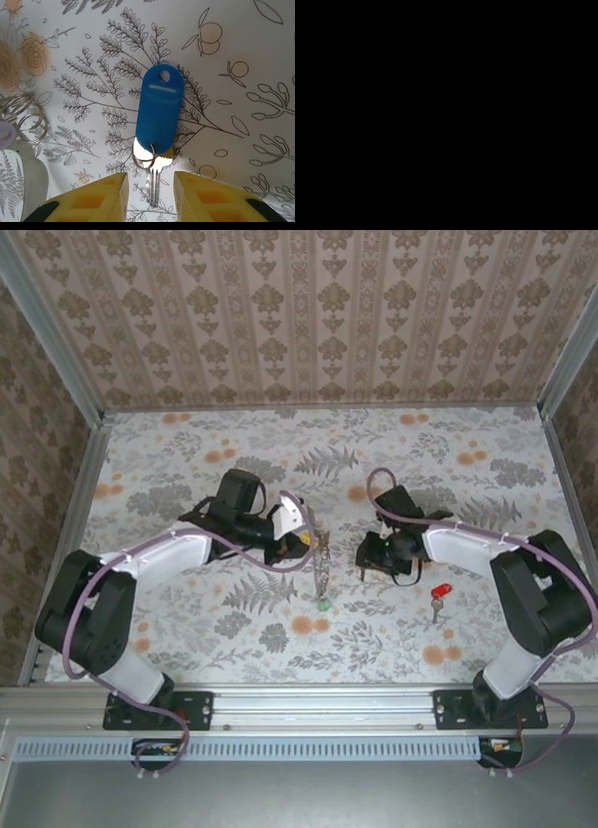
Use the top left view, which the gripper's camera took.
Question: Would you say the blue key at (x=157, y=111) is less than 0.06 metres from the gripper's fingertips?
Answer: yep

